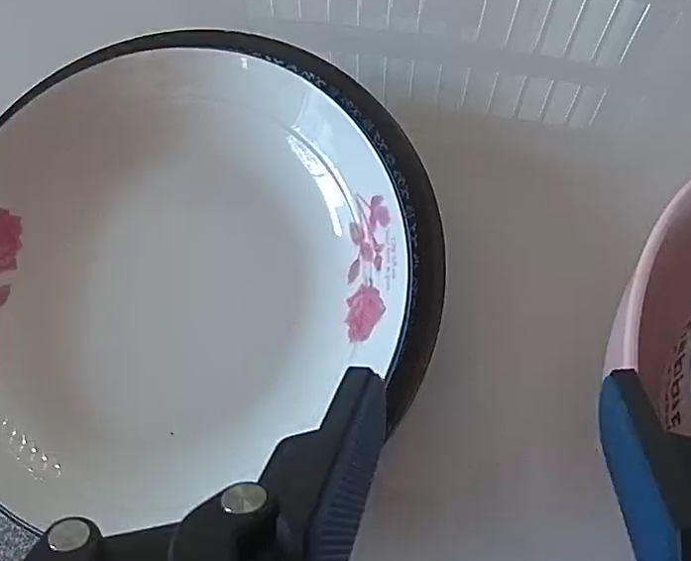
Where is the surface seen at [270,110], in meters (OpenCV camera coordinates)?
(-0.028, -0.060, 0.211)

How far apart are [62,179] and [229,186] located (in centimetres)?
6.8

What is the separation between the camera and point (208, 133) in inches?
8.63

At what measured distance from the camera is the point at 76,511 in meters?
0.162

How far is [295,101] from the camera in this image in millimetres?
206

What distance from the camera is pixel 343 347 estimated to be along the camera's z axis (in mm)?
185

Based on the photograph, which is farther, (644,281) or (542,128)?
(542,128)

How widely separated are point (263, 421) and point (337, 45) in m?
0.172

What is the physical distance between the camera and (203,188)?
218 millimetres

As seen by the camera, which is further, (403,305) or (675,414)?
(403,305)

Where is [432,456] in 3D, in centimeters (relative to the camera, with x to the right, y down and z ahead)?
(2.7, 5.9, 19.6)

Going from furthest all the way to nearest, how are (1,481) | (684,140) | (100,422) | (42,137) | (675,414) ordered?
(684,140)
(42,137)
(100,422)
(1,481)
(675,414)

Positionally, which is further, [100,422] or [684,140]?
[684,140]

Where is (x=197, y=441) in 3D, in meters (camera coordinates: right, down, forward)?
(-0.048, 0.050, 0.182)

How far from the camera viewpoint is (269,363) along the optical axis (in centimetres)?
19.4

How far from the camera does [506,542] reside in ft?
0.601

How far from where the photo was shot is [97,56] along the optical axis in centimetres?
22.5

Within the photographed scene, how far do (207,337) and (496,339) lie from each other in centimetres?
10.0

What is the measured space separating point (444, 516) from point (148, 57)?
194mm

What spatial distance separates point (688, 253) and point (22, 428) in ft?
0.692

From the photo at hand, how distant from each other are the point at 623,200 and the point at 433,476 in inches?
5.30

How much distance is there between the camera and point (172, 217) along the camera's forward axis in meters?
0.216

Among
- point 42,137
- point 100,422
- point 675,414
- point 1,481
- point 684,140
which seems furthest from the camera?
point 684,140
